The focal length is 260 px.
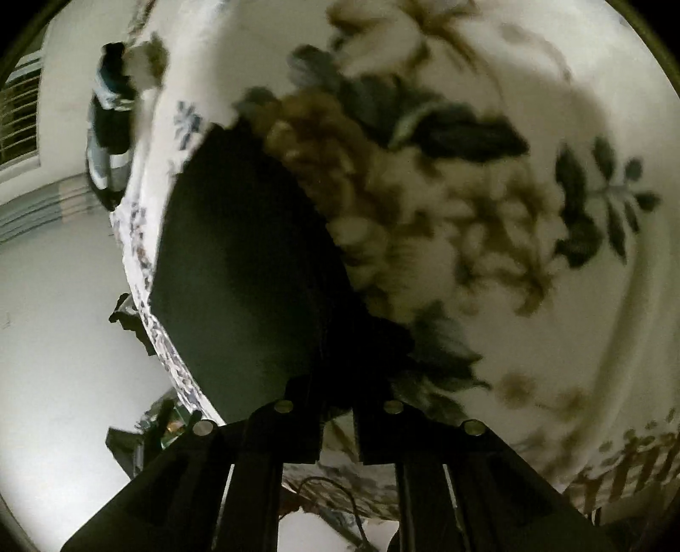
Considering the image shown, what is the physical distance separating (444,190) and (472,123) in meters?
0.031

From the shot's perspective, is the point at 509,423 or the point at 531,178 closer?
the point at 531,178

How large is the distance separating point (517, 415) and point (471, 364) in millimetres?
42

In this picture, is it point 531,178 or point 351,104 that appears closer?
point 531,178

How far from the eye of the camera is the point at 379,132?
4.06 inches

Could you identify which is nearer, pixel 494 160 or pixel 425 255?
pixel 494 160

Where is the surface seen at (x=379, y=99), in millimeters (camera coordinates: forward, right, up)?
(96, 19, 84)

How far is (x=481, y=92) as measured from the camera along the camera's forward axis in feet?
0.228

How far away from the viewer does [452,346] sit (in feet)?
0.381

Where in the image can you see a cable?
(353,504)

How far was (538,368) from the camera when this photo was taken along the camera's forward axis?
90mm

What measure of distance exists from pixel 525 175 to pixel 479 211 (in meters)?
0.025

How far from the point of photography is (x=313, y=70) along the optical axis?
4.19 inches

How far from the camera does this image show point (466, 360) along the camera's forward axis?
113 millimetres

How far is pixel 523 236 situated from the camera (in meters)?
0.082

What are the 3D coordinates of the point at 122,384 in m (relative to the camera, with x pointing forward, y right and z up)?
(1.257, -1.426, -0.643)

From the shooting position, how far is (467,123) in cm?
7.9

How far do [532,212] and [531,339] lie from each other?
53 millimetres
